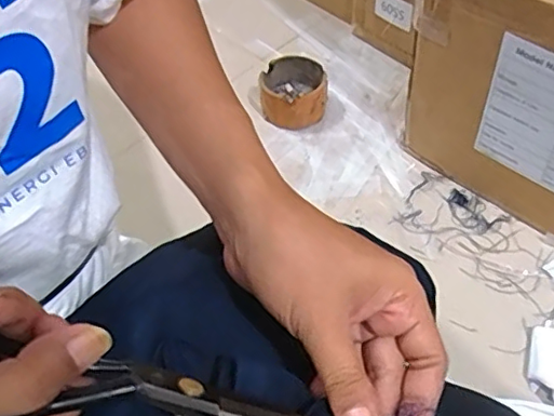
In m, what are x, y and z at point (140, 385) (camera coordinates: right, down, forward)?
(-0.062, 0.081, 0.289)

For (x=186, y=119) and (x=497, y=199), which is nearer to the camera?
(x=186, y=119)

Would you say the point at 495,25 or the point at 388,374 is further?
the point at 495,25

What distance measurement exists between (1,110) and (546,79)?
0.450 meters

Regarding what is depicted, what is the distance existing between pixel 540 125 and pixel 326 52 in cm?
36.2

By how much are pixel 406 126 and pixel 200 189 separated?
15.91 inches

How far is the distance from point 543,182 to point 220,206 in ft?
1.291

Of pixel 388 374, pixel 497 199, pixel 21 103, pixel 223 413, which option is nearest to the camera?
pixel 21 103

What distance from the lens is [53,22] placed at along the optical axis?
0.269 metres

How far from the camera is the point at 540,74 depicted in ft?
1.764

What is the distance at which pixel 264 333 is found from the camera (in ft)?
1.231

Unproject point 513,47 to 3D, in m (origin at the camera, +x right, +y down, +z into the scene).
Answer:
(0.208, -0.142, 0.540)

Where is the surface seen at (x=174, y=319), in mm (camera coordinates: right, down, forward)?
(-59, 64, 362)

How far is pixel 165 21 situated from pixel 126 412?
23.7 cm

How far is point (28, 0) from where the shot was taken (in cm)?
25.5

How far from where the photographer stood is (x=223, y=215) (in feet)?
1.162

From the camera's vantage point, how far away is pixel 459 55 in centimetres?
59.0

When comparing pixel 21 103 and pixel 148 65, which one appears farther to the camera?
pixel 148 65

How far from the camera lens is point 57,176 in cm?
31.1

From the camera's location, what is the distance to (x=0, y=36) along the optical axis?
0.250 metres

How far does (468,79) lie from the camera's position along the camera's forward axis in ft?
1.974

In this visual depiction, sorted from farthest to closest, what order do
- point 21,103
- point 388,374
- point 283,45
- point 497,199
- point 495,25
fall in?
point 283,45 → point 497,199 → point 495,25 → point 388,374 → point 21,103

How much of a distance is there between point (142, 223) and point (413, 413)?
0.444 m
